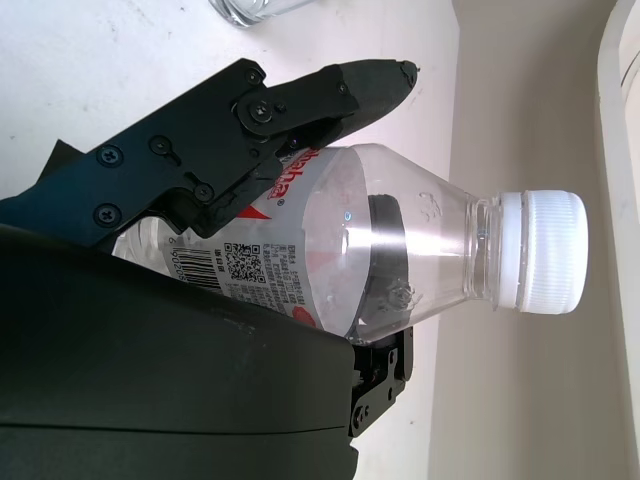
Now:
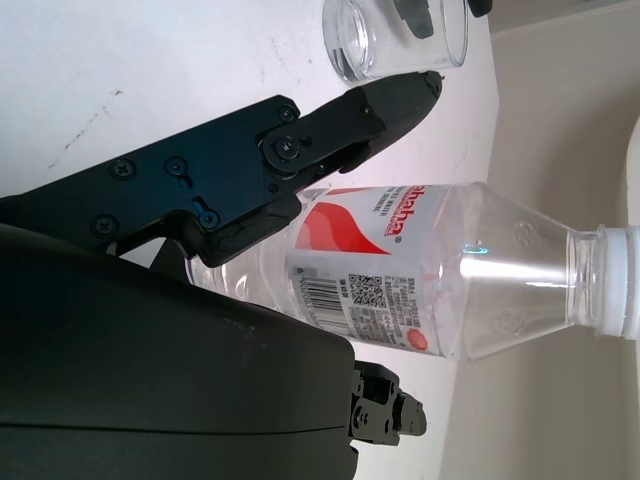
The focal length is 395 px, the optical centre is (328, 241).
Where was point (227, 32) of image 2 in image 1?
out of view
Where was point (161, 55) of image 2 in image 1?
out of view
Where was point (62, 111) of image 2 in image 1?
out of view
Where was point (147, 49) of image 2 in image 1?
out of view
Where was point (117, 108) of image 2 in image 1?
out of view
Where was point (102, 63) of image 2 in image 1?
out of view
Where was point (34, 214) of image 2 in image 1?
on the gripper
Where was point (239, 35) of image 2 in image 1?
out of view
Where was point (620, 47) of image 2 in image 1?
out of view
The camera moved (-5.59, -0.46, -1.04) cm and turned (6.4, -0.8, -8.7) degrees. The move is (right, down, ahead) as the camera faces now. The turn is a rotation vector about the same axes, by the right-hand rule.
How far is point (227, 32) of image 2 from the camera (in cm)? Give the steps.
In image 1: out of view, so can't triangulate
Depth by eye ≈ 19.4 cm
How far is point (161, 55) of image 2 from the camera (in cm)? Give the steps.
In image 1: out of view, so can't triangulate
Depth by eye ≈ 16.3 cm
